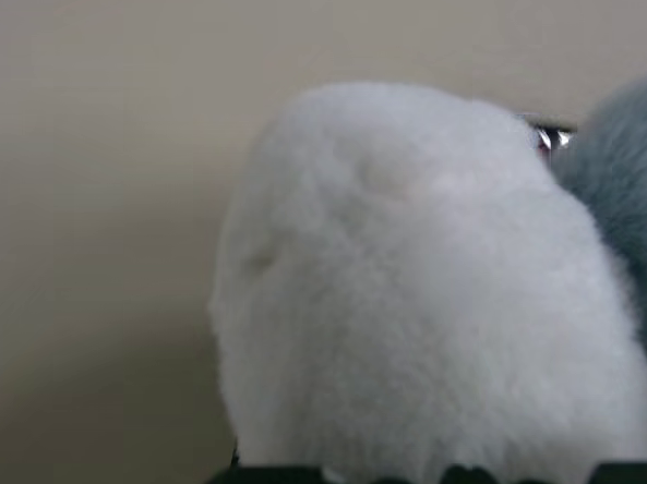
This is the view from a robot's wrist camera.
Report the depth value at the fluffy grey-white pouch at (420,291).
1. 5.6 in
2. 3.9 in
2
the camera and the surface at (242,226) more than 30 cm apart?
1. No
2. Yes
1
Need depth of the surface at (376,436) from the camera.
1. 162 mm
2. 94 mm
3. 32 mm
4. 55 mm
2
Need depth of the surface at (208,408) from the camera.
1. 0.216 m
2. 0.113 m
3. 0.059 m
2
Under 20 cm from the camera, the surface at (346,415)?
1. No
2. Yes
2
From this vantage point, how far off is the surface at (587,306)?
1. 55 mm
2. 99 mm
2
